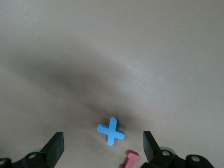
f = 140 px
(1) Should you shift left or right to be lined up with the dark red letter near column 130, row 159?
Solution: Hmm, right.
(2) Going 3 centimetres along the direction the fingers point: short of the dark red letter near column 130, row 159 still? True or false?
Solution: false
